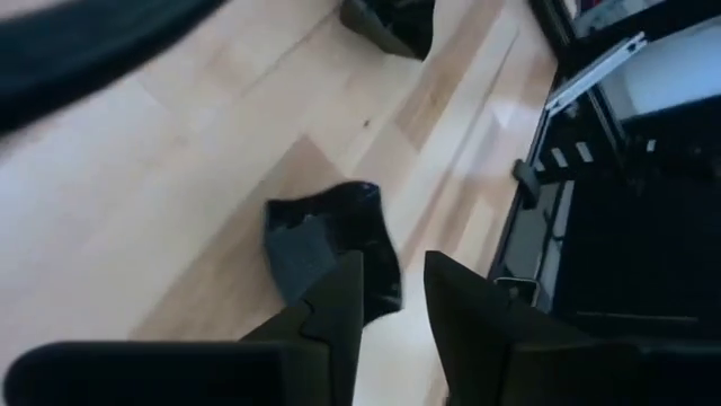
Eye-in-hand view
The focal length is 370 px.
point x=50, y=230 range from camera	6.4 in
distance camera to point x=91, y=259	6.7 in
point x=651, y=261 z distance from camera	75.2 in
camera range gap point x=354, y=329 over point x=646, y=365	1.8 in
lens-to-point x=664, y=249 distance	74.9 in
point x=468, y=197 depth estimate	14.5 in
